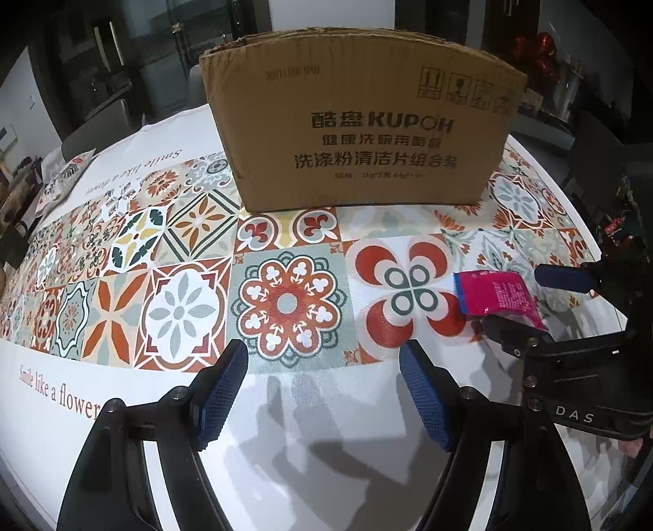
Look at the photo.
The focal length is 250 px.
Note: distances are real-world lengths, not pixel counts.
Query: What is the direct line distance between point (306, 489) and point (214, 333)? Use a full sentence.
Result: A straight line from point (306, 489) to point (214, 333) would be 126 mm long.
Query: What is the direct line distance between point (221, 326) and point (484, 171)? Use a full sentence.
Result: A straight line from point (221, 326) to point (484, 171) would be 258 mm long.
Query: What is the direct line distance between point (363, 90) and point (391, 237)? Use a full sentence.
Result: A straight line from point (363, 90) to point (391, 237) would be 120 mm long.
Query: quick q: point (306, 489) under 48 mm from the cam?
Result: no
Query: What's the range from the camera to point (221, 326)? Tell me briefly.
Result: Measured from the camera, point (221, 326) is 171 mm away.
Query: Can you tell me which is farther away, point (214, 333) or point (391, 237)? Use a full sentence.
Result: Of point (214, 333) and point (391, 237), the one farther from the camera is point (391, 237).
